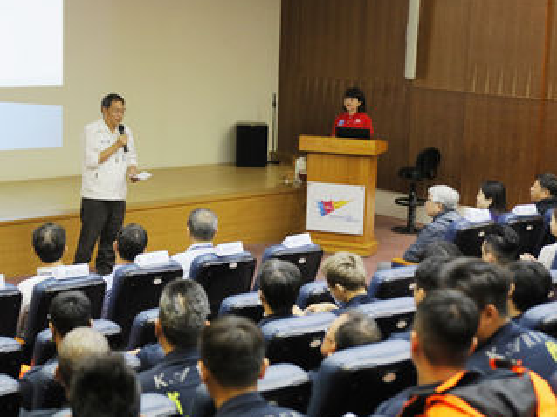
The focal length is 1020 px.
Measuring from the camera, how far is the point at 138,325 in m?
4.30

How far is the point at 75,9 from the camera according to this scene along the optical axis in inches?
400

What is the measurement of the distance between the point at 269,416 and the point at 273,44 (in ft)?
31.7

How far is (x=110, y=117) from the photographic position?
7494mm

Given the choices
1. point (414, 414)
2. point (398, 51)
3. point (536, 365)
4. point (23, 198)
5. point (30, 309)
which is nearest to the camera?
point (414, 414)

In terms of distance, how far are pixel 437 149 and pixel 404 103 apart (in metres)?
0.70

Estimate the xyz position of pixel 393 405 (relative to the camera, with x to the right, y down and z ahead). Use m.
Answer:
(0.31, 0.53, 2.80)

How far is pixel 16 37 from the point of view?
9599 millimetres

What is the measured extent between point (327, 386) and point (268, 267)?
1242 millimetres

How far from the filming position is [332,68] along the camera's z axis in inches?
452

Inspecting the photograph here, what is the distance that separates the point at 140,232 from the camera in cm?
563

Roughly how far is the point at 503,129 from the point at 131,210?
3.75m

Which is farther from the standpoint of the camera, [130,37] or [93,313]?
[130,37]

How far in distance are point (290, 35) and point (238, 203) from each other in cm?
308

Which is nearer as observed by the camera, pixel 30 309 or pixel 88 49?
pixel 30 309

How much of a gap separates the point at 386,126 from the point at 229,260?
5995mm

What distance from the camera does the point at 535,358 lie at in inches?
129

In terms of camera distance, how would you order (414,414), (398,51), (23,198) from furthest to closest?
(398,51)
(23,198)
(414,414)

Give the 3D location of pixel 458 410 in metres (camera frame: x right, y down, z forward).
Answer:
(0.44, 0.49, 2.56)

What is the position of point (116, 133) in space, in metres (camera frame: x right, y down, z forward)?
(-1.21, -0.56, 7.58)

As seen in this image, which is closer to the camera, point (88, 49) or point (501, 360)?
point (501, 360)

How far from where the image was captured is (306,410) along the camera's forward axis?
3.23 m

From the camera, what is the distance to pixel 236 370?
267 cm
